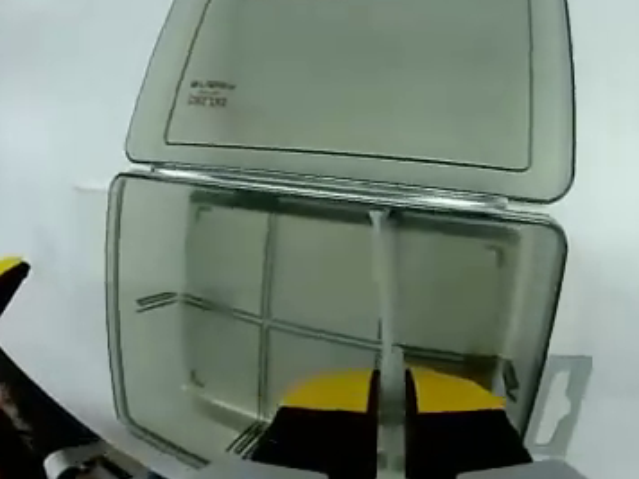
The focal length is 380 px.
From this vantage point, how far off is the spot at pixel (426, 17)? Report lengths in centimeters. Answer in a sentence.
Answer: In camera coordinates, the spot at pixel (426, 17) has a depth of 13.0 cm.
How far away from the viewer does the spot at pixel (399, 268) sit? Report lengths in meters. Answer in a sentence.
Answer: Measured from the camera, the spot at pixel (399, 268) is 0.147 m away.
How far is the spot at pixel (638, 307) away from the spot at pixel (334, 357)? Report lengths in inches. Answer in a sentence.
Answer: In the real scene, the spot at pixel (638, 307) and the spot at pixel (334, 357) are separated by 5.2 in, point to point.
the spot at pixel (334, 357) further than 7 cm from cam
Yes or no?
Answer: Yes.
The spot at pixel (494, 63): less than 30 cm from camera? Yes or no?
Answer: Yes.
